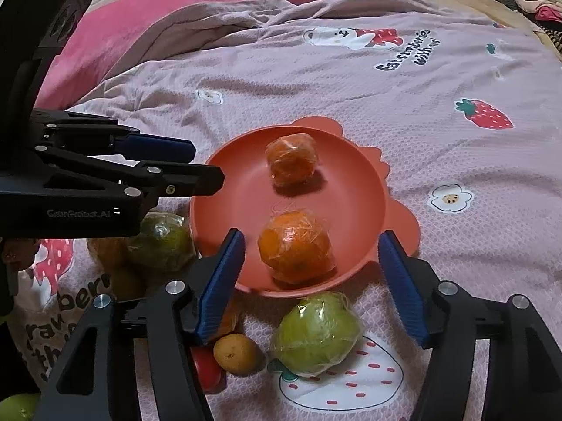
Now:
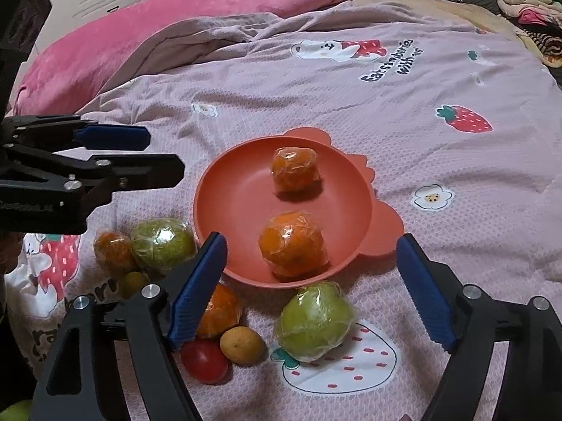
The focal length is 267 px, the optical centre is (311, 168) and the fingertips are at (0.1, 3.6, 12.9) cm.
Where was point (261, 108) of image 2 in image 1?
[270, 95]
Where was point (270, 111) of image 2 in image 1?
[279, 99]
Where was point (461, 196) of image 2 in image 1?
[481, 198]
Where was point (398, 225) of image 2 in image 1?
[413, 228]
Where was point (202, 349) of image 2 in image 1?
[194, 356]
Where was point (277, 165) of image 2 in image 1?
[275, 153]
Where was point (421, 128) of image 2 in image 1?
[439, 122]
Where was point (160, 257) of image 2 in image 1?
[152, 254]
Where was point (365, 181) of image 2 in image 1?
[378, 177]
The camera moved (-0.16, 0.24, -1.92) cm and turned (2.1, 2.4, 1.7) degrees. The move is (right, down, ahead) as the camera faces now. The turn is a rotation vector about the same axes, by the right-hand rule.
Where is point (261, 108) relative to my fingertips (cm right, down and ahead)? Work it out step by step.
In image 1: (270, 95)
Lens distortion: small
Without the rotation = (270, 95) rotated by (-2.1, -2.4, -1.7) degrees = (257, 106)
Shift in x = 257 − 261 = -4 px, too small to triangulate
Depth by eye ≈ 30.6 cm
Right of the camera ≈ -5.8 cm
Down from the camera ≈ -7.1 cm
From the fingertips = (right, down, depth) − fingertips = (-5.8, -7.1, 30.6) − (0.1, 3.6, 12.9) = (-5.9, -10.7, 17.7) cm
Would closing now pinch that exact spot? no
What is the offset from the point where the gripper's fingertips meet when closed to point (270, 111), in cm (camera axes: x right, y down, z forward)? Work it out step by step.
In image 1: (279, 99)
Lens distortion: small
Without the rotation = (279, 99) rotated by (-2.1, -2.4, -1.7) degrees = (266, 110)
Shift in x = 266 − 270 = -4 px, too small to triangulate
Depth by eye ≈ 30.3 cm
Right of the camera = (x − centre x) × depth / focal length = (270 − 311) × 30.3 / 267 = -4.7 cm
Down from the camera = (y − centre y) × depth / focal length = (111 − 168) × 30.3 / 267 = -6.5 cm
From the fingertips = (right, down, depth) − fingertips = (-4.7, -6.5, 30.3) − (0.1, 3.6, 12.9) = (-4.8, -10.1, 17.4) cm
Would closing now pinch that exact spot? no
